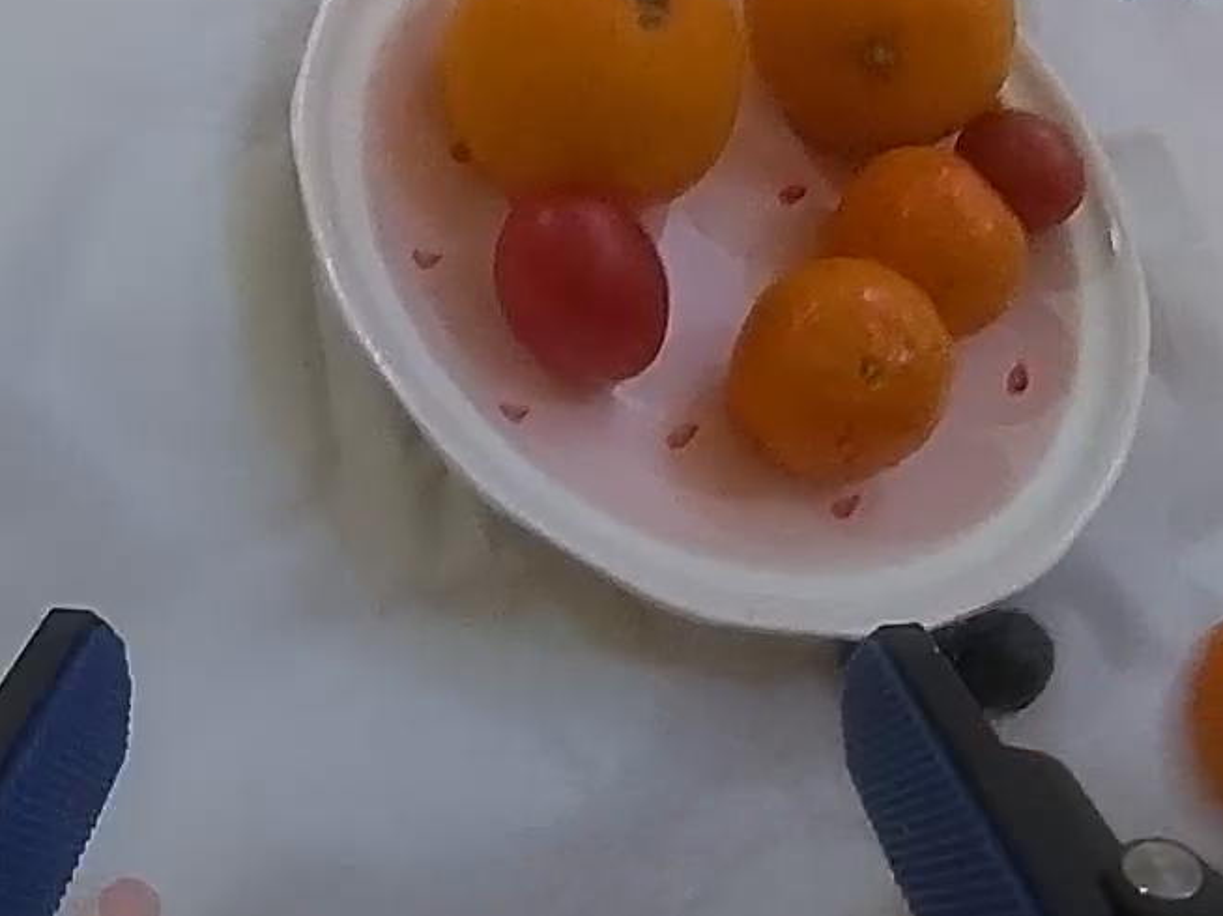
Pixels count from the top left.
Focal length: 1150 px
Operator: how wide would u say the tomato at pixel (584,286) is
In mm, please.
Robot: I'd put it at 32 mm.
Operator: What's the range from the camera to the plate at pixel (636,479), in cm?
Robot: It's 21.8 cm away.
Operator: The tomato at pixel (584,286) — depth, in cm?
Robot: Maybe 20.8 cm.
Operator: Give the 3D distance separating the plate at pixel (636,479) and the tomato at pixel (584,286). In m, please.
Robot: About 0.039 m apart.
